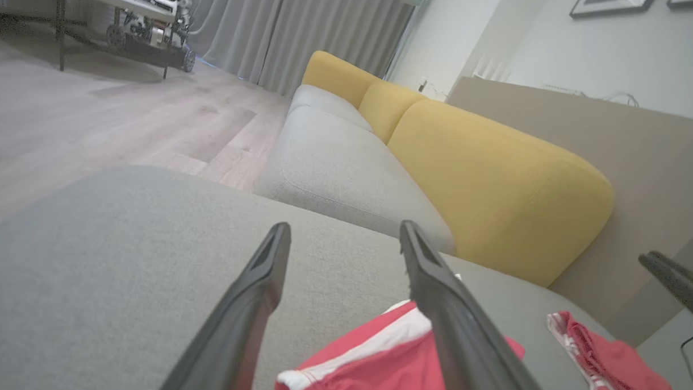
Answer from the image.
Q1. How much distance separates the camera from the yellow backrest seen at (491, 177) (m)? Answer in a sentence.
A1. The camera is separated from the yellow backrest seen at (491, 177) by 0.830 m.

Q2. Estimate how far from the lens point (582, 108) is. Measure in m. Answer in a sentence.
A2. Point (582, 108) appears at a camera distance of 0.968 m.

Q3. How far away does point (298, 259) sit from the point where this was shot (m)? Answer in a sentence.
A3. From the viewpoint of this photo, point (298, 259) is 0.359 m away.

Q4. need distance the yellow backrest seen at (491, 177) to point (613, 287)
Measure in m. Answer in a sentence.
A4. The yellow backrest seen at (491, 177) and point (613, 287) are 0.429 m apart.

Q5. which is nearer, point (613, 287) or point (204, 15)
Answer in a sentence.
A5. Depth-wise, of point (613, 287) and point (204, 15), the nearer is point (613, 287).

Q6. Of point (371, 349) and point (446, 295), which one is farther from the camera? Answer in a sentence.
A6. Between point (446, 295) and point (371, 349), the greater distance from the camera belongs to point (371, 349).

